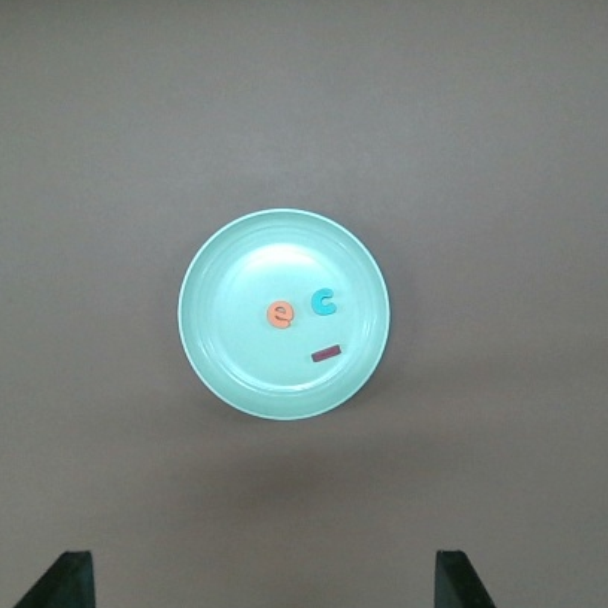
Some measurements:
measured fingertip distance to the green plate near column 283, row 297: 16 in.
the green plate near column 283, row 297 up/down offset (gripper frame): Up by 3 in.
